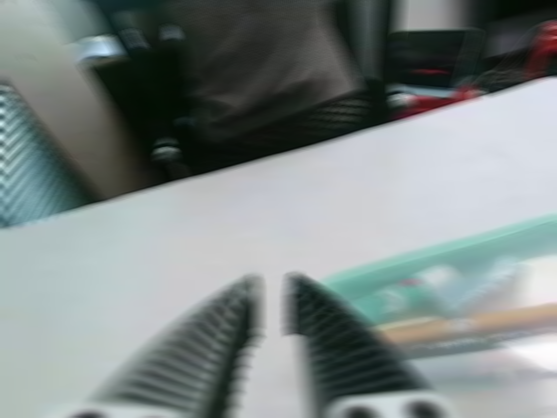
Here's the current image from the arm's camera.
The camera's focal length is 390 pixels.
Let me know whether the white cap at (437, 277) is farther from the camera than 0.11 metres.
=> Yes.
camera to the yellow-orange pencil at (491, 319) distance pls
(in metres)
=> 0.235 metres.
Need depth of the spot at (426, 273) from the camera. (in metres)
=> 0.269 metres.
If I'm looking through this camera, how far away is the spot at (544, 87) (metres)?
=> 0.467 metres.
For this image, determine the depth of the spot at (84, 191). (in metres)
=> 1.067 metres.
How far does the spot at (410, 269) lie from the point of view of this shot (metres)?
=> 0.273 metres.
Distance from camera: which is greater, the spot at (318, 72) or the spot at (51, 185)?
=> The spot at (51, 185).
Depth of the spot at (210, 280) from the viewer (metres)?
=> 0.303 metres.
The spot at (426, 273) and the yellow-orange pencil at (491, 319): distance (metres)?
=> 0.048 metres.
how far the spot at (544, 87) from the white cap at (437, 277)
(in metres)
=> 0.348 metres.
